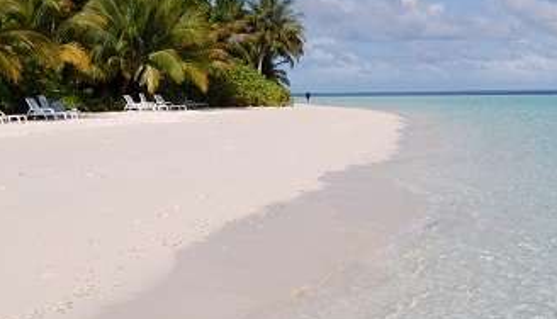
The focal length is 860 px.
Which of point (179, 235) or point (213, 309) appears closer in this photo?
point (213, 309)

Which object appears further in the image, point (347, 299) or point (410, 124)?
point (410, 124)

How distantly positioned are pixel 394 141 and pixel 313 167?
8.29 meters

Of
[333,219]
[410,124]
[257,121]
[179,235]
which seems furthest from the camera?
[410,124]

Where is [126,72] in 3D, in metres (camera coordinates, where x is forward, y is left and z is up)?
(34.04, 6.03, 3.48)

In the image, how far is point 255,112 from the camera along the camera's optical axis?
35146mm

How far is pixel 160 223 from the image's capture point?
788 centimetres

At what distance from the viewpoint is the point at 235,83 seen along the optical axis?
141 feet

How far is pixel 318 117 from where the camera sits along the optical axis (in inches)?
1313

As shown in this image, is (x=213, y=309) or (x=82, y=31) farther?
(x=82, y=31)

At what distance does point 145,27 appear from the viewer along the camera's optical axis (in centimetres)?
3375

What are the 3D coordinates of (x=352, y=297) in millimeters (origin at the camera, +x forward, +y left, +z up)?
(5800, -494, -921)

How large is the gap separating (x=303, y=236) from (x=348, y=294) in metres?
1.98

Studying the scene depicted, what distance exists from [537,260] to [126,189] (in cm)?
471

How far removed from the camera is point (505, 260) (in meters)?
7.15

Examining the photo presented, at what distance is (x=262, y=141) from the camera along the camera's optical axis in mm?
18481

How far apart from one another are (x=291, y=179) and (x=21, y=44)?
14.5 m

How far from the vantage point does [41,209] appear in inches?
318

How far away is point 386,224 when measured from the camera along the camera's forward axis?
28.9 feet

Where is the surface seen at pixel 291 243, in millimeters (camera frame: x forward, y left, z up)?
(7499, -111, -724)

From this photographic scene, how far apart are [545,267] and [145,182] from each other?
5.22 m

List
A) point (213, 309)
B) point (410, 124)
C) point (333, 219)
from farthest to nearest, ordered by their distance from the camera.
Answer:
point (410, 124), point (333, 219), point (213, 309)

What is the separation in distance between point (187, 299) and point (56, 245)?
1543mm
